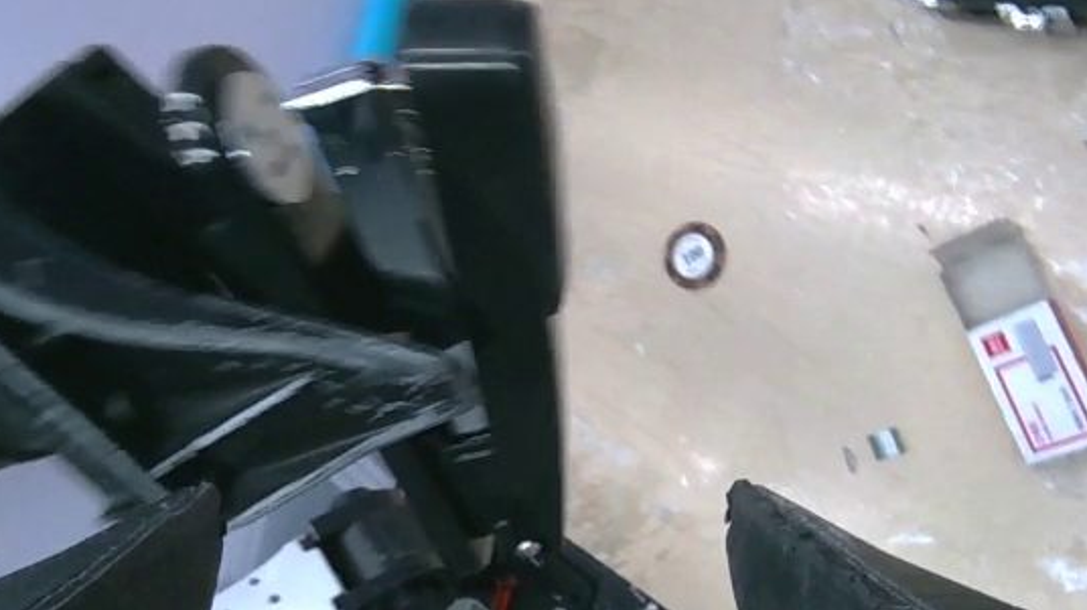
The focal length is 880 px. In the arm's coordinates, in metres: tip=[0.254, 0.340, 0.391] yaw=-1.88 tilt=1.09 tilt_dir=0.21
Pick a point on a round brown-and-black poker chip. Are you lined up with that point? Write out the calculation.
Round brown-and-black poker chip: pixel (694, 244)
Spot straight below the gripper: (1015, 486)
Gap right in the picture ≈ -0.163 m
Gap up in the picture ≈ 0.142 m
Picture right, in the arm's axes = (cos(yaw), sin(yaw)) = (cos(-1.88), sin(-1.88)) = (-0.304, -0.953)
Picture up, in the arm's axes = (-sin(yaw), cos(yaw)) = (0.953, -0.304)
Move = gap right × picture right + gap up × picture up = -0.163 × (-0.304, -0.953) + 0.142 × (0.953, -0.304) = (0.185, 0.112) m
New position = tip + move = (0.254, 0.340) + (0.185, 0.112) = (0.439, 0.452) m
Distance to move = √(0.185² + 0.112²) = 0.216 m
Lined up (within 0.02 m)? 0.216 ≥ 0.02, so no
